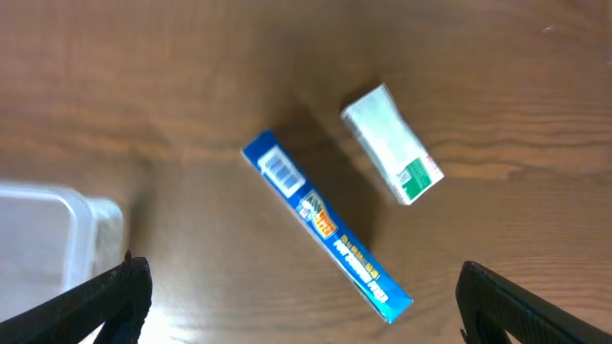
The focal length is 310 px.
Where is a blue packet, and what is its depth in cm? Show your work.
Position in the image: (264, 153)
Endpoints: (254, 140), (400, 312)
Size in the image = √((400 - 254)² + (312 - 140)²) = 226 px
Real size ≈ 16.6 cm
Distance = focal length · real size / size in the image = 310 · 16.6 / 226 = 22.8 cm
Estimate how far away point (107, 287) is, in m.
0.076
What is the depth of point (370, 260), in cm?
22.6
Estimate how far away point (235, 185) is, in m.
0.316
